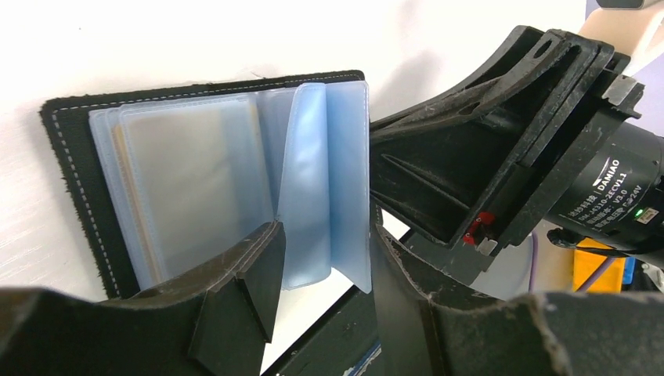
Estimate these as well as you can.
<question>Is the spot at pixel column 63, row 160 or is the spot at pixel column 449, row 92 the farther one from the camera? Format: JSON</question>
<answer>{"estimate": "spot at pixel column 449, row 92"}</answer>
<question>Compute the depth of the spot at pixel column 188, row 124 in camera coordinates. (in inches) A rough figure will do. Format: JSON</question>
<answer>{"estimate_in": 6}</answer>
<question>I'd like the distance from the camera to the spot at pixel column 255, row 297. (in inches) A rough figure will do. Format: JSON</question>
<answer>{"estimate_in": 4}</answer>
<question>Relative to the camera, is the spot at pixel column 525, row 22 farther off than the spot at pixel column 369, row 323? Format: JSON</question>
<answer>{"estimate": true}</answer>
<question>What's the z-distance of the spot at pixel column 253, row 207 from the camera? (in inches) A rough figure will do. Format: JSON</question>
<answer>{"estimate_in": 7}</answer>
